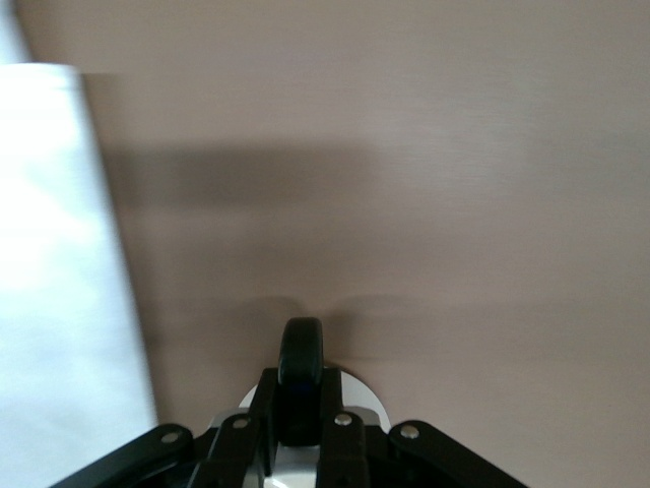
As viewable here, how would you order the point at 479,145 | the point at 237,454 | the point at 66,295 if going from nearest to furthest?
1. the point at 237,454
2. the point at 479,145
3. the point at 66,295

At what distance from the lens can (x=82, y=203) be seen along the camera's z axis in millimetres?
199

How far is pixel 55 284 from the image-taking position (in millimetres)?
209

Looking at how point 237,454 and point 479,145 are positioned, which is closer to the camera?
point 237,454

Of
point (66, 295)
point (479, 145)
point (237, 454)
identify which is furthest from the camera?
point (66, 295)

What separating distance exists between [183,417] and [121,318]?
0.222 ft

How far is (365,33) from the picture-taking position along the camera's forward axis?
181 millimetres

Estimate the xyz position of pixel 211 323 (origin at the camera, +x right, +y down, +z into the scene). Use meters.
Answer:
(-0.063, 0.043, 0.214)

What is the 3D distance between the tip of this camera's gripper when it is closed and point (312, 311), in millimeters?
53

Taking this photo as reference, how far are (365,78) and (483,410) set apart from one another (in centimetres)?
18.8

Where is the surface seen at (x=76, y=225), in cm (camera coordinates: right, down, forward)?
(-13.0, -1.1, 20.2)

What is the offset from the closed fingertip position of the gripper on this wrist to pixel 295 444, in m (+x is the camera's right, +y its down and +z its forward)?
(0.000, 0.008, -0.031)

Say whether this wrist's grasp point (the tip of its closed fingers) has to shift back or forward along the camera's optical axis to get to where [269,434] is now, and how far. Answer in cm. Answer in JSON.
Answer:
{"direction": "back", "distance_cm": 3.9}

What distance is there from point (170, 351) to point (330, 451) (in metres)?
0.149

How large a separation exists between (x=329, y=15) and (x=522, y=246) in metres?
0.147

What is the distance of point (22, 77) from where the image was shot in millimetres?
184

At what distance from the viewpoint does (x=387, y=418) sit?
220 millimetres

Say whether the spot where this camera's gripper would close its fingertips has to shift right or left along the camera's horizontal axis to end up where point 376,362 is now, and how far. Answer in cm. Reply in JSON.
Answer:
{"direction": "right", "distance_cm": 3.8}

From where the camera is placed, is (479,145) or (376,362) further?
(376,362)

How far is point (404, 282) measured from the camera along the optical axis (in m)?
0.206

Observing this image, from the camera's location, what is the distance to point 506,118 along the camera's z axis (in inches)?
7.38

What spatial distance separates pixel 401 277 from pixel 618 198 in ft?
0.373

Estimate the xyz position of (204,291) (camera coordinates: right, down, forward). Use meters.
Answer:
(-0.066, 0.024, 0.210)

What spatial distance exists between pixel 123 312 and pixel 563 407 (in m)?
0.249

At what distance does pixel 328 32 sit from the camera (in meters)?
0.182

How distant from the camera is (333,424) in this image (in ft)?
0.377
